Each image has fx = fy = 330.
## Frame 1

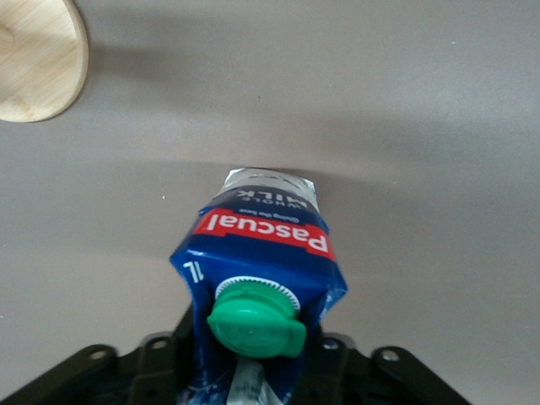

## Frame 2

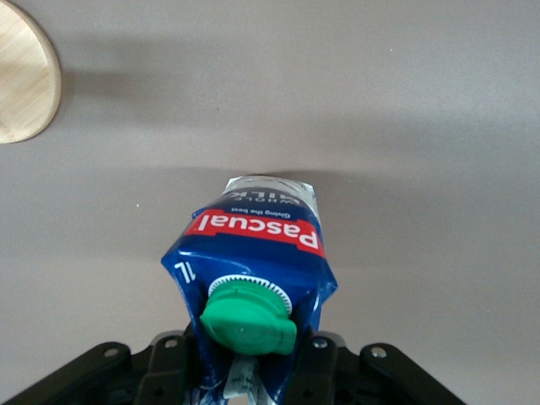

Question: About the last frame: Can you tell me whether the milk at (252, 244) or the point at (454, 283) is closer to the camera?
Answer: milk at (252, 244)

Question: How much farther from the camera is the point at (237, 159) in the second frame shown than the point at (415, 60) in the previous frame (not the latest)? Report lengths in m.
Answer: 0.048

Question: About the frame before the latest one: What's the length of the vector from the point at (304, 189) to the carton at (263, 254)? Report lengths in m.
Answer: 0.118

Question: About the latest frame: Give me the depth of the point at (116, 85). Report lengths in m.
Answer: 0.295

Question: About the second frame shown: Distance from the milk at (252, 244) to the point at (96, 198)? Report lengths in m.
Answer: 0.264

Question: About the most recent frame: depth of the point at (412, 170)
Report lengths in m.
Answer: 0.313

